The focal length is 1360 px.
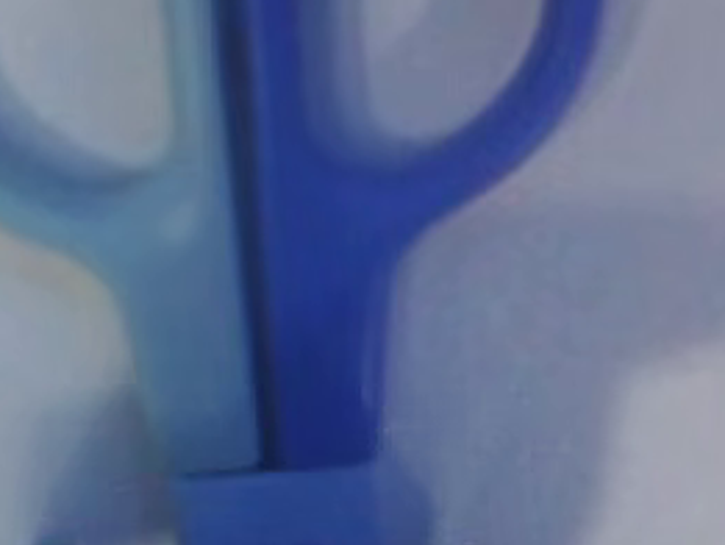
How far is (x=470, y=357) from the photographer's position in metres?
0.116

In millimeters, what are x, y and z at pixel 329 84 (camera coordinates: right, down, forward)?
(-3, -14, 104)

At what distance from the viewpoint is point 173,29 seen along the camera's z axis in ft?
0.321

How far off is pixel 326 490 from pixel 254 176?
0.027 metres

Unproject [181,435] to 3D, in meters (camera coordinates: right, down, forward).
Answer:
(-0.014, 0.013, 0.108)

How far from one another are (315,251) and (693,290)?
0.034m

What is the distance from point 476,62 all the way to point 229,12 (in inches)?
0.79

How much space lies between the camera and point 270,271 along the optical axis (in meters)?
0.103

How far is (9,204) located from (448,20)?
0.036m

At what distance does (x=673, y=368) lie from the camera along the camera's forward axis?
11.9cm

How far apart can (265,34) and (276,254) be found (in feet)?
0.054

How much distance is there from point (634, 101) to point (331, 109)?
0.94 inches

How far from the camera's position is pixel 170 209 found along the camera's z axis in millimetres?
102

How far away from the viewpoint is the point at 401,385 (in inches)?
4.57

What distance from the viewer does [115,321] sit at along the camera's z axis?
11.1 centimetres

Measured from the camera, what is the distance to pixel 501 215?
0.367 feet

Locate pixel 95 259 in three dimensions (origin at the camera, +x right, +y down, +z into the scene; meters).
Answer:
(-0.020, -0.001, 0.103)

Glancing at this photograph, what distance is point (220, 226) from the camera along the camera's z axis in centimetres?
10.2
